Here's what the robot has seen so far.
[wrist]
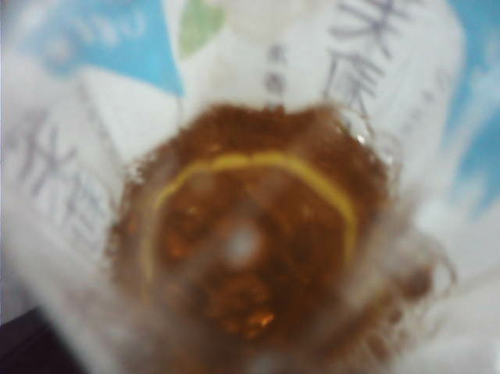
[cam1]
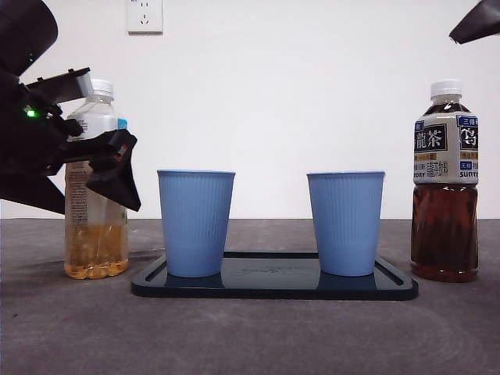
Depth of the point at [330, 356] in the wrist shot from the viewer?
0.18 m
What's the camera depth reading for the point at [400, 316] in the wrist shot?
0.21 m
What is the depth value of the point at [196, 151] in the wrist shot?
0.23 m
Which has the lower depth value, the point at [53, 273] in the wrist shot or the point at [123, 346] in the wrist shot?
the point at [123, 346] in the wrist shot
